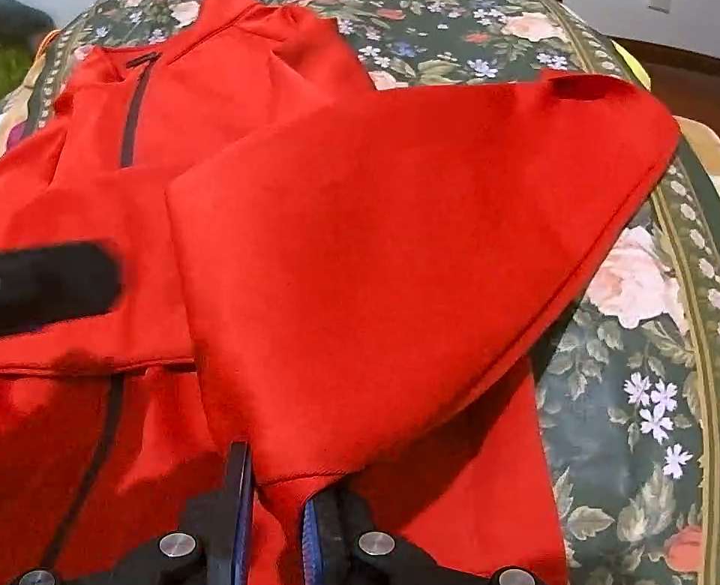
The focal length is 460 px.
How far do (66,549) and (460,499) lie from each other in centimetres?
16.1

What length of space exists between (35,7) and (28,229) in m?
1.65

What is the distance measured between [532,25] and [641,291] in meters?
0.29

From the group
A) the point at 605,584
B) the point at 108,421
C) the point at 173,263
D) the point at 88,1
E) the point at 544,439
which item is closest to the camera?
the point at 605,584

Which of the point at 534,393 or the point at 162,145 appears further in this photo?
the point at 162,145

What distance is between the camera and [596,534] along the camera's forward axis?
13.6cm

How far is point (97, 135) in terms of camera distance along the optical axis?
0.30 m

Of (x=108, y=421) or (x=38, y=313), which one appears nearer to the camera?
(x=38, y=313)

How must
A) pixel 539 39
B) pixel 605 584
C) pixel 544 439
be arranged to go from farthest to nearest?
pixel 539 39, pixel 544 439, pixel 605 584

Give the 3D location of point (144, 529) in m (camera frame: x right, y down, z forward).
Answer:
(-0.081, 0.093, 0.148)

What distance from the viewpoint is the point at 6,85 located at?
1.20m

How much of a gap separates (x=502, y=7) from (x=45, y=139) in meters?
0.47

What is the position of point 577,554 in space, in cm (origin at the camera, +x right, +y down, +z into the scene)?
(8.3, 9.0, 13.3)

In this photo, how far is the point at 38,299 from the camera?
0.09m

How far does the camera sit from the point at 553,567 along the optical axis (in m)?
0.12

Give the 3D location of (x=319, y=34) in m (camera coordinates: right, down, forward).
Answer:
(-0.021, -0.183, 0.289)

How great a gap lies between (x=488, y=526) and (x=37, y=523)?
0.20 m

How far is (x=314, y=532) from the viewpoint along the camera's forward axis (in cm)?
8.0

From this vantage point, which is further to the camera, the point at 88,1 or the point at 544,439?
the point at 88,1

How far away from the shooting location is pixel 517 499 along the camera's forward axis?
5.38 inches

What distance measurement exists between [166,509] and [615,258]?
226 mm

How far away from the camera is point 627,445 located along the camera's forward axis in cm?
15.1

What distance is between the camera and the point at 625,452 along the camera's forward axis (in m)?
0.15
